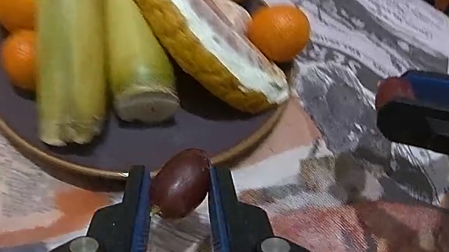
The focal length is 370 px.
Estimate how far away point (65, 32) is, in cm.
16.3
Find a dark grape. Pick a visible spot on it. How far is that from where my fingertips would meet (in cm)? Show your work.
Where the fingertips would meet: pixel (181, 179), depth ≈ 13.1 cm
Dark grape: pixel (179, 190), depth ≈ 11.1 cm
Forward = object depth − fingertip depth = 11.1 − 13.1 = -2.0 cm
Right of the fingertips ≈ -0.1 cm
Down from the fingertips ≈ -0.2 cm
Distance = √(forward² + right² + down²) = √((-2.0)² + (-0.1)² + (-0.2)²) = 2.0 cm
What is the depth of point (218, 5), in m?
0.22
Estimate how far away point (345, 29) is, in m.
0.28
